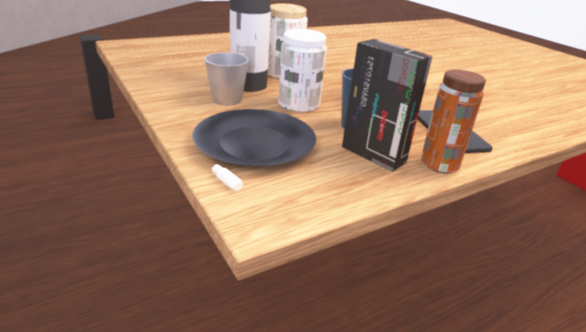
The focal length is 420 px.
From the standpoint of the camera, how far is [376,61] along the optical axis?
22.77 inches

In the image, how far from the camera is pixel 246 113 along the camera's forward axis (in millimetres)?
725

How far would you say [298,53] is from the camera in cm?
71.8

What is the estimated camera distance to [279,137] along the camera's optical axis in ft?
2.242

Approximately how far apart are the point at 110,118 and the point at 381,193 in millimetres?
1983

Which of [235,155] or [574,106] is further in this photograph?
[574,106]

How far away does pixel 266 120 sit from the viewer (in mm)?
718

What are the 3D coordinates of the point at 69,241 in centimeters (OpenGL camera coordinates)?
(-74.5, -25.2, -142.3)

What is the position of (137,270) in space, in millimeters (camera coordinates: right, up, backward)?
(-487, -326, -1336)

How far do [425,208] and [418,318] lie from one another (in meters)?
0.793

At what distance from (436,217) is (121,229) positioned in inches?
46.84

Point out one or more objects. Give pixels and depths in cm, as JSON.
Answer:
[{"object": "jar", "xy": [452, 120], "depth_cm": 58.1}, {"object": "cup", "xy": [226, 77], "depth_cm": 74.6}, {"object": "plate", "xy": [254, 137], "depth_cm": 67.7}]

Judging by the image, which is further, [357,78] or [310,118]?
[310,118]

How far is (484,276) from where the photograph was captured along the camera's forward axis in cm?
142.1

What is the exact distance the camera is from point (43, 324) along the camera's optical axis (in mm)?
1148

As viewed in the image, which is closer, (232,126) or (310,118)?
(232,126)

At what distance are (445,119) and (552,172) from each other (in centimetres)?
182.8

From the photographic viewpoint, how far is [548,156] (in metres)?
0.715
